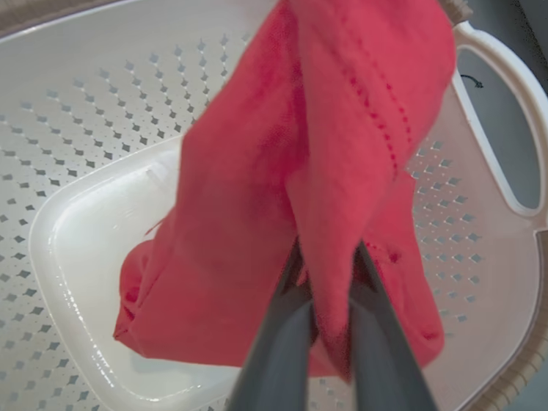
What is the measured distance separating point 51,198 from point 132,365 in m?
0.125

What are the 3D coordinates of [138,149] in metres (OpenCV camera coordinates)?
(-0.095, -0.040, 0.277)

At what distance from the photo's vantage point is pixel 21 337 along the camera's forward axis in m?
0.221

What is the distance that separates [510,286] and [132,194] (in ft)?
0.847

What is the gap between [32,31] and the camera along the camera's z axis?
0.157 metres

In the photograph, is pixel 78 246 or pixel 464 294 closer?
pixel 464 294

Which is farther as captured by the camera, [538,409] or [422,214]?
[538,409]

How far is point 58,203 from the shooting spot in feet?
0.883

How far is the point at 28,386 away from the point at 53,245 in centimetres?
9.5

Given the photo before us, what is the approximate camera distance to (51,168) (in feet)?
0.805

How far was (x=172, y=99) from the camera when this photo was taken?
0.239 meters

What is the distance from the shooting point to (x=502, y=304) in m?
0.173

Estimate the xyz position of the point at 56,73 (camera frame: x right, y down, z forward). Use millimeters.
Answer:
(-99, -61, 182)

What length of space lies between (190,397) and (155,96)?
20.4cm

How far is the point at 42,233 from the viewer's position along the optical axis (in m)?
0.264

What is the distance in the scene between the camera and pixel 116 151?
26.8 cm

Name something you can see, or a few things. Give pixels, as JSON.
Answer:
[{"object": "red garment", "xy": [309, 144]}]
